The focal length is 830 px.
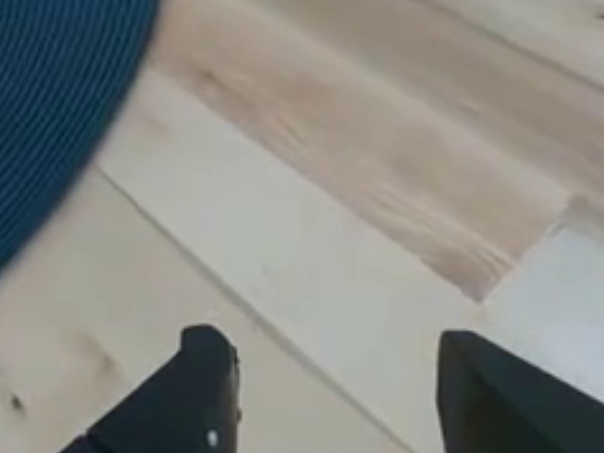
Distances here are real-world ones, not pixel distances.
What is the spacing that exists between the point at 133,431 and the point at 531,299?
0.173 m

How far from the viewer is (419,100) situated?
0.902 feet

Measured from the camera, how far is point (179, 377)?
90mm

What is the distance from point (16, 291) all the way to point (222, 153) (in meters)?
0.089

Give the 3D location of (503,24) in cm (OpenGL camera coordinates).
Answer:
(6.7, 6.7, -27.9)

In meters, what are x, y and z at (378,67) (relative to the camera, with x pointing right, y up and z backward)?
(0.026, 0.055, -0.287)

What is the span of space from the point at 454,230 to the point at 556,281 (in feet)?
0.108

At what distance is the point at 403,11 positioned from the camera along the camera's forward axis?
0.969 feet

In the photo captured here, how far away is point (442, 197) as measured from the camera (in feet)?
0.835

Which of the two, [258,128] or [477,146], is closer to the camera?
[477,146]

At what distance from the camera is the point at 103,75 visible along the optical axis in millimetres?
326

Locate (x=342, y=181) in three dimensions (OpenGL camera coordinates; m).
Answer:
(0.013, 0.014, -0.269)

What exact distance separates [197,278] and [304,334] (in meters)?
0.044

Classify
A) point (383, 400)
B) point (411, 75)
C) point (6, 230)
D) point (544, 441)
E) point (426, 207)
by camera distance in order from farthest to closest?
point (6, 230)
point (411, 75)
point (426, 207)
point (383, 400)
point (544, 441)

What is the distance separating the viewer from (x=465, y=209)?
0.250 metres

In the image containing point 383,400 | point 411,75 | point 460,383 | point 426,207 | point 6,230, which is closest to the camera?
point 460,383

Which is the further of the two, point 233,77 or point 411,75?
point 233,77

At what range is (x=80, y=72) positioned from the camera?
332mm

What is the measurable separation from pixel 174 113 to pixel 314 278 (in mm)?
94

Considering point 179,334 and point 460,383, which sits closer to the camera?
point 460,383

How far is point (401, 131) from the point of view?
0.891 feet

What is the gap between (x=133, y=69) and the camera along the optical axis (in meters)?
0.325

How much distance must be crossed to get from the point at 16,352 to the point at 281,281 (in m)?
0.097
